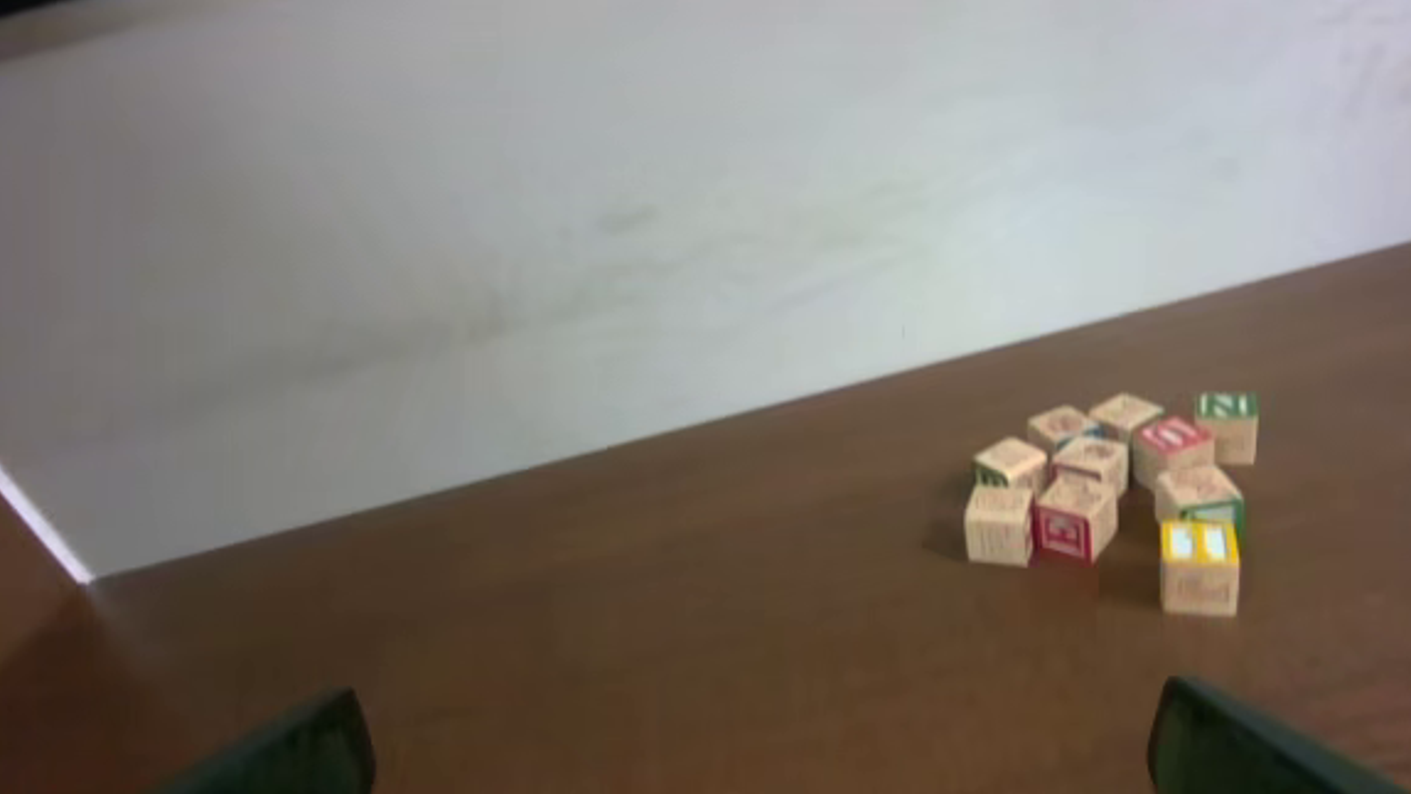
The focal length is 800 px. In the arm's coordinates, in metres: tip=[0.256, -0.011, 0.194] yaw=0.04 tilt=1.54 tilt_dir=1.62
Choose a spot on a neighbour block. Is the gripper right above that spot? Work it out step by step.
Neighbour block: pixel (1001, 505)
Going straight down, the gripper lands: below the image
Gap right in the image ≈ 0.084 m
Gap up in the image ≈ 0.281 m
Image right, in the arm's axes = (cos(yaw), sin(yaw)) = (cos(0.04), sin(0.04)) = (0.999, 0.040)
Image up, in the arm's axes = (-sin(yaw), cos(yaw)) = (-0.040, 0.999)
Move = gap right × image right + gap up × image up = 0.084 × (0.999, 0.040) + 0.281 × (-0.040, 0.999) = (0.073, 0.284) m
Goal = tip + move = (0.256, -0.011) + (0.073, 0.284) = (0.329, 0.273) m
Length of the move = √(0.073² + 0.284²) = 0.293 m
Lined up (within 0.02 m)? 0.293 ≥ 0.02, so no
